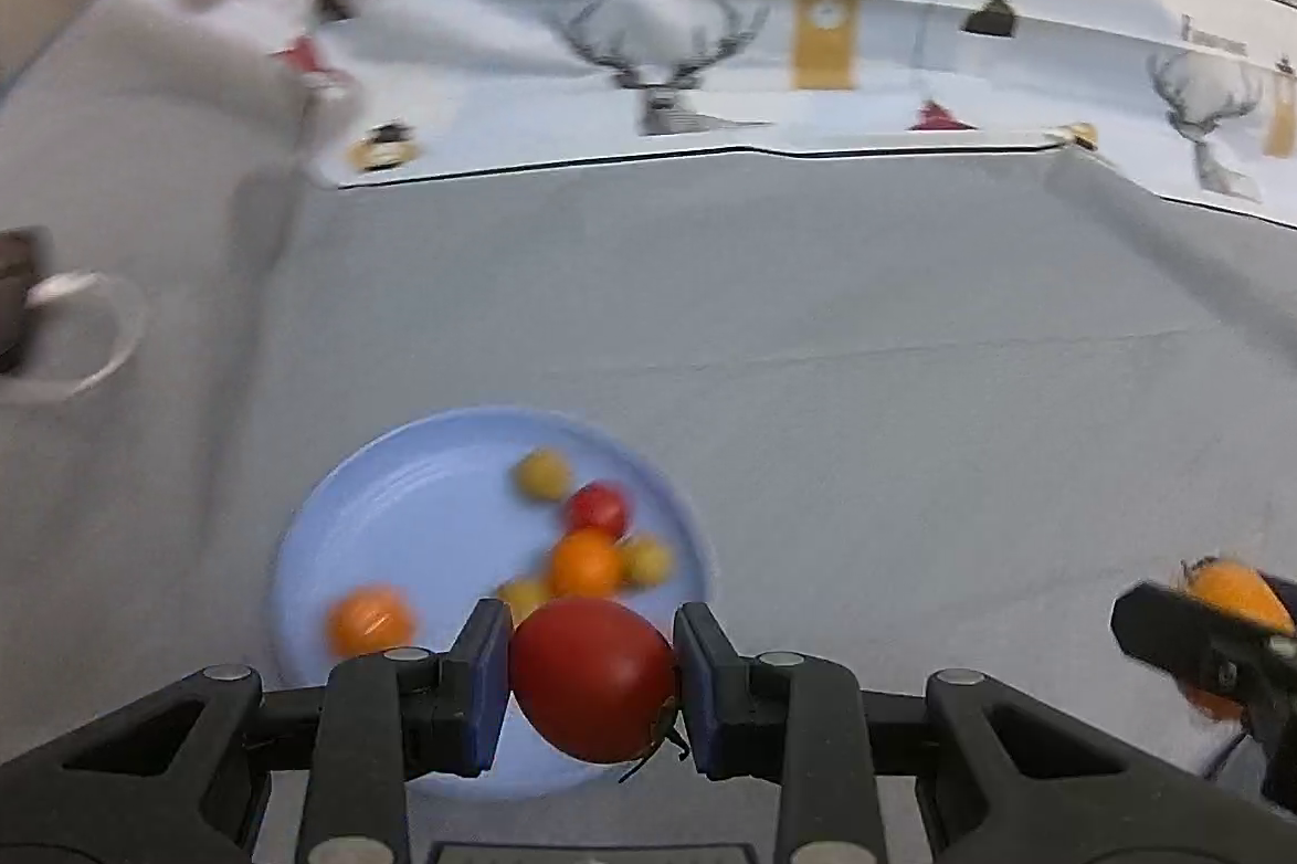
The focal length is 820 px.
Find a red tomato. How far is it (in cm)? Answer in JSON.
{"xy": [593, 677], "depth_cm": 12.9}
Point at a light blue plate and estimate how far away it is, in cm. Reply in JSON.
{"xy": [421, 513], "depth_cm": 39.0}
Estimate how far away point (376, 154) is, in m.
0.599
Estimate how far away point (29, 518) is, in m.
0.245
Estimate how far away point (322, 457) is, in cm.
40.9
